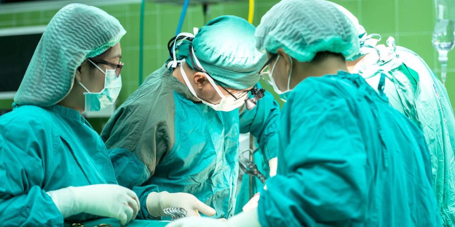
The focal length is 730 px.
nearer item, the metal clamp at x=250, y=166 vs the green surgical cap at x=66, y=52 ... the green surgical cap
nearer item, the white surgical mask at x=225, y=99 vs the eyeglasses at x=110, y=64 ... the eyeglasses
nearer item, the spot at pixel x=305, y=89 vs the green surgical mask at x=104, y=93 ... the spot at pixel x=305, y=89
